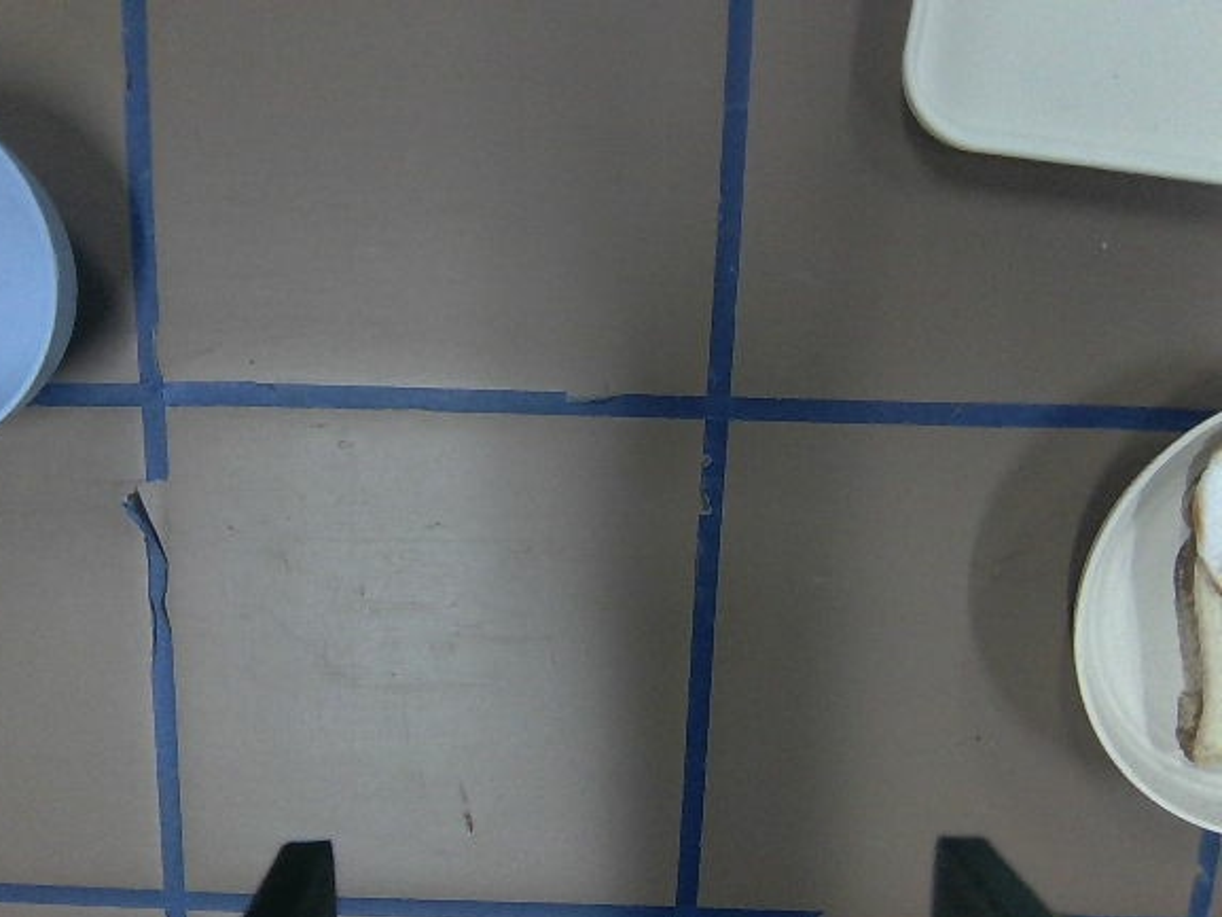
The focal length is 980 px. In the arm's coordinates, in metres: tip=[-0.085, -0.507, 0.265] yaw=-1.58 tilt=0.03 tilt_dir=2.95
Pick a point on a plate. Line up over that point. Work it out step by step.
Plate: at (1129, 657)
Where the gripper would land: (585, 553)
Gap right in the image ≈ 0.240 m
Gap up in the image ≈ -0.051 m
Image right, in the arm's axes = (cos(yaw), sin(yaw)) = (cos(-1.58), sin(-1.58)) = (-0.009, -1.000)
Image up, in the arm's axes = (-sin(yaw), cos(yaw)) = (1.000, -0.009)
Move = gap right · image right + gap up · image up = 0.240 · (-0.009, -1.000) + (-0.051) · (1.000, -0.009) = (-0.053, -0.240) m
Goal = tip + move = (-0.085, -0.507) + (-0.053, -0.240) = (-0.138, -0.747) m
Length of the move = √((-0.053)² + (-0.240)²) = 0.246 m
Lined up before moving (within 0.02 m)? 0.246 ≥ 0.02, so no
